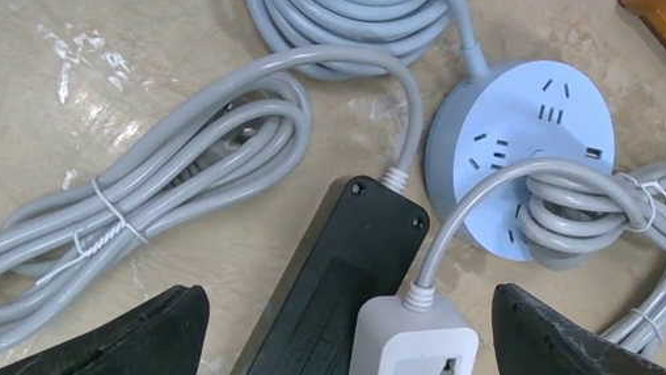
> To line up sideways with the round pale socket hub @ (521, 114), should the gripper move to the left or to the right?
right
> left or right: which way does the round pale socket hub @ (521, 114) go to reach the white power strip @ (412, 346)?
left
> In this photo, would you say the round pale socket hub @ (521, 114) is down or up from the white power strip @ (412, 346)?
up
